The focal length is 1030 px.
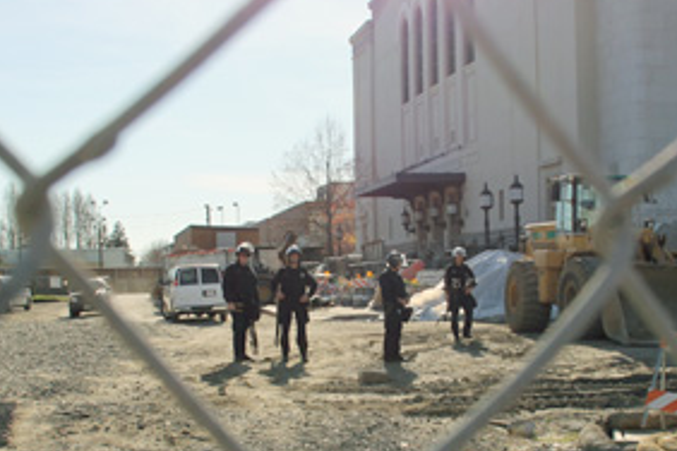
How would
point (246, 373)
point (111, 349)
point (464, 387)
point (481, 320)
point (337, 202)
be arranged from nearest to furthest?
point (464, 387) → point (246, 373) → point (111, 349) → point (481, 320) → point (337, 202)

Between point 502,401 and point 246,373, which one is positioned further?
point 246,373

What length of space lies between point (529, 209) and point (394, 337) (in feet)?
70.9

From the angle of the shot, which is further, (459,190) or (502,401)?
(459,190)

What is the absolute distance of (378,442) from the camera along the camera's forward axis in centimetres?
882

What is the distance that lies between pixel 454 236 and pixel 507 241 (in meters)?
6.27

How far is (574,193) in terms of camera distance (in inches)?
692

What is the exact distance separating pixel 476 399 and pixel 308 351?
6.46 metres

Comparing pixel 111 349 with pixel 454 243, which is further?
pixel 454 243

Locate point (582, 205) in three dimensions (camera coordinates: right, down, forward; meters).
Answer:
(4.11, -0.32, 17.37)

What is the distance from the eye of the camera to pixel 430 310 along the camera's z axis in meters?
26.3

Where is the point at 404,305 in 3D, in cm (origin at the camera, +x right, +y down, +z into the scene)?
(97, 119, 1493)

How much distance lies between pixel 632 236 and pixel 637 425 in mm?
8141

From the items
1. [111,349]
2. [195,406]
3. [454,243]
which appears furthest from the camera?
[454,243]

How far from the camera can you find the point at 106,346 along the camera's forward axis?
1959cm

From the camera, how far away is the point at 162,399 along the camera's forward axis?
11.7 metres

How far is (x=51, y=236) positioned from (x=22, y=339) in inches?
916

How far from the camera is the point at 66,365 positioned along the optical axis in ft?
52.3

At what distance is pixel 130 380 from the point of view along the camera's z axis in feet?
45.6

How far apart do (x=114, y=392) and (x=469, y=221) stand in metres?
29.5

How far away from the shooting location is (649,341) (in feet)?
52.7

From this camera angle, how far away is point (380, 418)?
10.1 metres

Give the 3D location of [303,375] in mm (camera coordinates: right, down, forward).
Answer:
(-484, 2097, 14148)
